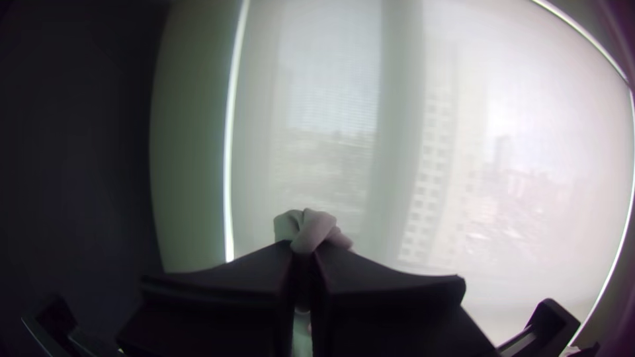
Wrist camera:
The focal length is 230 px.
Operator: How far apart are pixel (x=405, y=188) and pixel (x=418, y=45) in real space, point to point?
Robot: 0.402 meters.
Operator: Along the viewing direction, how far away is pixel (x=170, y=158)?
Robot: 0.925 meters.
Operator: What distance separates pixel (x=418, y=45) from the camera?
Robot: 0.475 meters.
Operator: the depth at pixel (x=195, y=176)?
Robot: 0.869 meters.
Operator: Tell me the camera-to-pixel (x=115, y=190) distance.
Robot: 0.768 meters.
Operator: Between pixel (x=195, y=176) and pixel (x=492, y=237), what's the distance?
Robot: 1.086 meters.
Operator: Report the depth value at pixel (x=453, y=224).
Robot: 0.530 meters.
